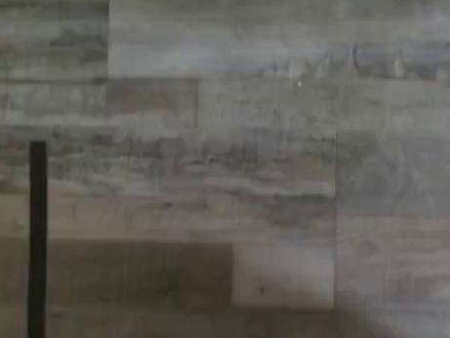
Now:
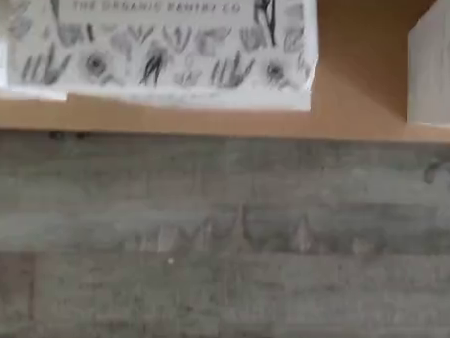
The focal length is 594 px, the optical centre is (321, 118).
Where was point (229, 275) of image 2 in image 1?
[343, 94]
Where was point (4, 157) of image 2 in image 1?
[174, 7]
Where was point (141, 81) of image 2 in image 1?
out of view
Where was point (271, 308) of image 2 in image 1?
[375, 119]
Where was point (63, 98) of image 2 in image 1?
out of view
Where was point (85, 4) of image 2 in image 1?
out of view
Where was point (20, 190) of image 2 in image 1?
[186, 32]
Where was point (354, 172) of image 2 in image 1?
[438, 18]
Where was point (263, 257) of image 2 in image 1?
[369, 81]
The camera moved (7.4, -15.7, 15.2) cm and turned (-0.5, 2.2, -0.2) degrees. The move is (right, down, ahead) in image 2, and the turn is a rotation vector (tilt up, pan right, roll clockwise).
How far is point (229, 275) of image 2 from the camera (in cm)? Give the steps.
In image 1: (343, 94)
Lens distortion: small
Corrected for the turn = (343, 94) rotated by (0.5, -2.2, 0.2) degrees = (320, 89)
Shift in y = 89 - 275 = -186 px
Pixels from centre = 89 - 118 = -29 px
Depth = (focal length × move down - pixels from centre × move ahead) / shift = (594 × (-15.7) - (-29) × 15.2) / (-186) = (-9325.8 - (-440.8)) / (-186) = -8885 / (-186) = 47.8 cm
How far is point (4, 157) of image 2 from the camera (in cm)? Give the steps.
In image 1: (174, 7)
Lens distortion: small
Corrected for the turn = (174, 7) rotated by (0.5, -2.2, 0.2) degrees = (150, 0)
Shift in y = 0 - 157 = -157 px
Pixels from centre = 0 - 118 = -118 px
Depth = (focal length × move down - pixels from centre × move ahead) / shift = (594 × (-15.7) - (-118) × 15.2) / (-157) = (-9325.8 - (-1793.6)) / (-157) = -7532.2 / (-157) = 48.0 cm
